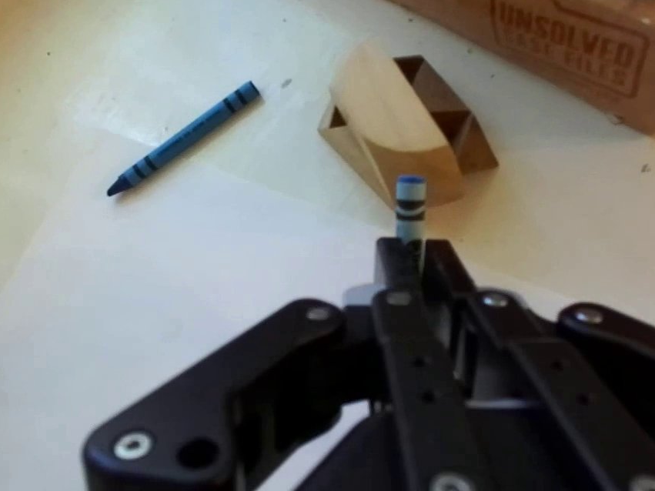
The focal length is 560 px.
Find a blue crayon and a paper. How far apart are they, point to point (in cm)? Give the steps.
Blue crayon: pixel (245, 95), depth ≈ 26.0 cm
Paper: pixel (155, 270), depth ≈ 24.8 cm
Difference in the image plane ≈ 8.8 cm
Depth difference = 26.0 - 24.8 = 1.2 cm
Straight-line distance = sqrt(difference in the image plane^2 + depth difference^2) = sqrt(8.8^2 + 1.2^2) = 8.9 cm
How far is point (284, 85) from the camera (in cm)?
26.3
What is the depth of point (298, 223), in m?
0.236
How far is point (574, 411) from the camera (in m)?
0.085
